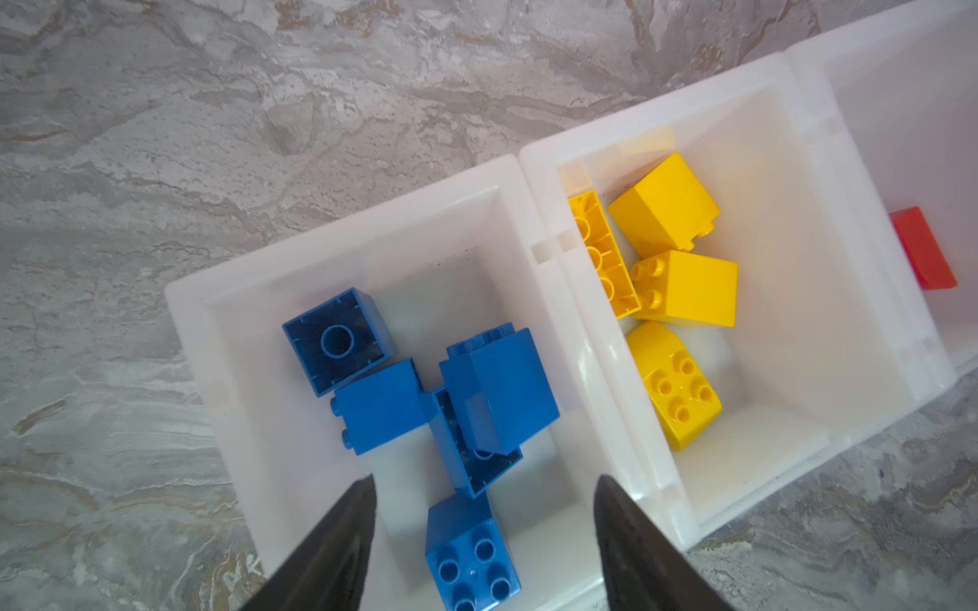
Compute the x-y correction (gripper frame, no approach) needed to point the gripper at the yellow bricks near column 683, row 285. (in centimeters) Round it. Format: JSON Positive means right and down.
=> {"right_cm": 10, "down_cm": -2}
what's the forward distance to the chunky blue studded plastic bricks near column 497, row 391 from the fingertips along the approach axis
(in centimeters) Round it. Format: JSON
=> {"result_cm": 5}
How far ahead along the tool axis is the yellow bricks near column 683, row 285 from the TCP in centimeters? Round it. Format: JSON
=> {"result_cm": 10}
